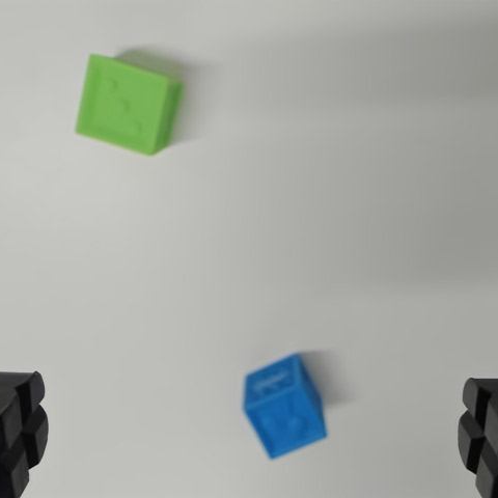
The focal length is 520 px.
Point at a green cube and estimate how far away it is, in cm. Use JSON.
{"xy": [127, 104], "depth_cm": 35.7}
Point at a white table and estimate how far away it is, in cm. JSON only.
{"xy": [390, 208], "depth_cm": 42.8}
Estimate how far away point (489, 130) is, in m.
0.41
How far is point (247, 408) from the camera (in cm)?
42.3
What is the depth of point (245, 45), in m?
0.39
